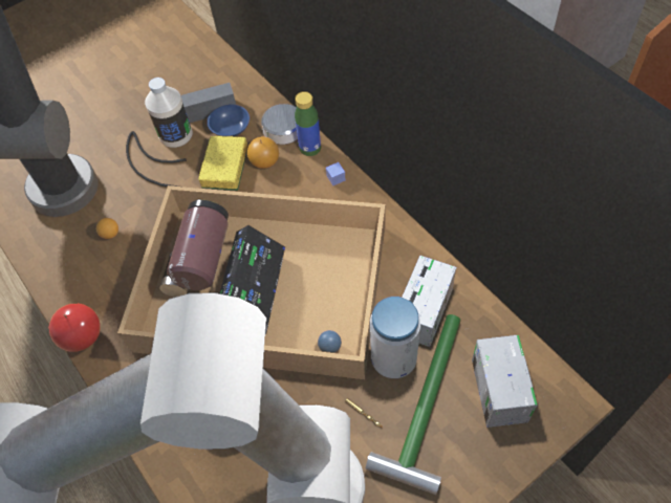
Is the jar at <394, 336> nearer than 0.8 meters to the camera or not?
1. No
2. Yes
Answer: 1
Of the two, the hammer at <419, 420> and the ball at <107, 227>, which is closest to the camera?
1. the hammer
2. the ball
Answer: 1
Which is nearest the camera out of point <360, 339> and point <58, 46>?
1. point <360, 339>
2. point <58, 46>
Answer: 1
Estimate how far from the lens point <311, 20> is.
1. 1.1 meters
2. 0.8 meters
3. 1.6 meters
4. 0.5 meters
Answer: 3
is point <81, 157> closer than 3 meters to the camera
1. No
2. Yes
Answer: 2
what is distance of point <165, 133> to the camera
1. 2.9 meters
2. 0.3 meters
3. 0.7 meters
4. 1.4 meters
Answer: 4
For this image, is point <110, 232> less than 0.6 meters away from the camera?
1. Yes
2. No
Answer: 2
